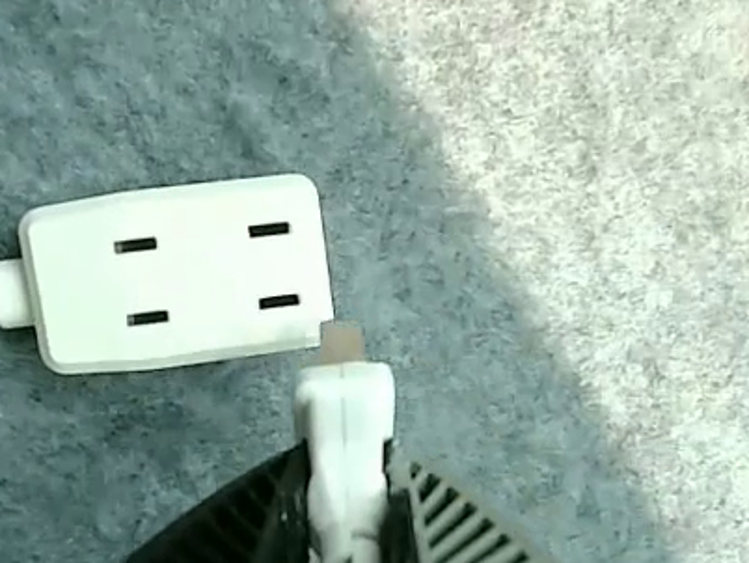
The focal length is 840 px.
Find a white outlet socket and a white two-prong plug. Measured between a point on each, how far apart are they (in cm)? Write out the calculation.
White outlet socket: pixel (172, 271), depth ≈ 14.0 cm
White two-prong plug: pixel (347, 437), depth ≈ 12.3 cm
Offset in the image plane ≈ 3.9 cm
Depth offset = 14.0 − 12.3 = 1.7 cm
Straight-line distance = √(offset in the image plane² + depth offset²) = √(3.9² + 1.7²) = 4.3 cm
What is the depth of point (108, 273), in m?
0.139
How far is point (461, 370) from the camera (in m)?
0.185
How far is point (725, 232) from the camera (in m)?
0.187
